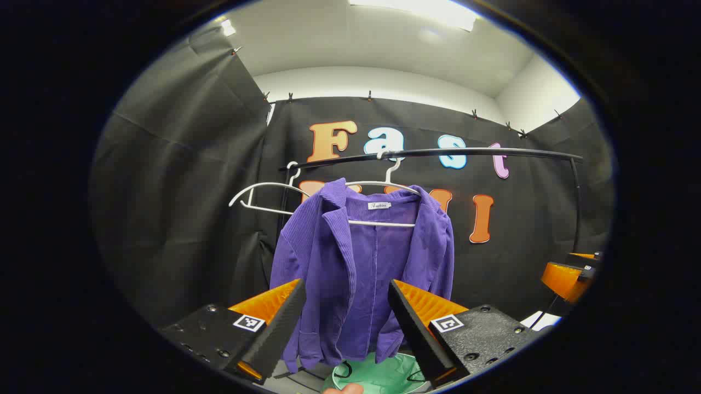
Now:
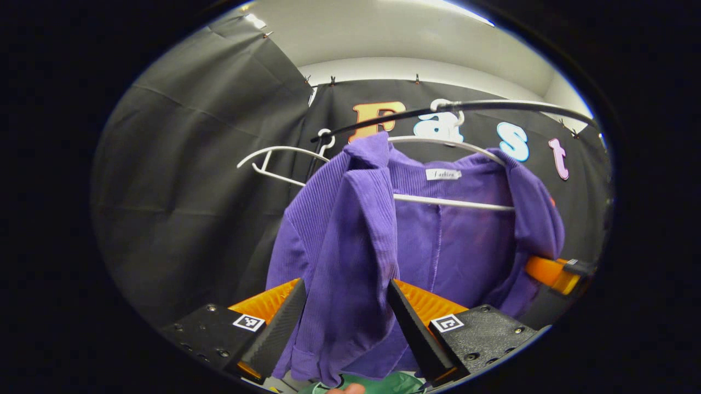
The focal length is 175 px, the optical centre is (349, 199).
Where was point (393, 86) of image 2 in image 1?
[347, 103]
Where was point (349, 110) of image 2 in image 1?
[306, 129]
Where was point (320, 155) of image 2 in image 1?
[290, 185]
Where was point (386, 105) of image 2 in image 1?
[340, 125]
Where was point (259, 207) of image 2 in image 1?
[234, 227]
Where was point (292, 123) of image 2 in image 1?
[253, 144]
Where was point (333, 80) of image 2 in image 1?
[290, 96]
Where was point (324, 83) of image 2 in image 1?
[282, 100]
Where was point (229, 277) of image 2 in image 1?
[221, 295]
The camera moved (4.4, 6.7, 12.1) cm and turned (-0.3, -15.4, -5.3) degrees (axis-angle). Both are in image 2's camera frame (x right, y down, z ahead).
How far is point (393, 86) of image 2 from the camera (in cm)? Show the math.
Match in image 1: (347, 103)
Lens distortion: too large to triangulate
Depth ≈ 76.2 cm
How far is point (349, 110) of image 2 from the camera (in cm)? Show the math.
Match in image 1: (306, 129)
Lens distortion: too large to triangulate
Depth ≈ 81.9 cm
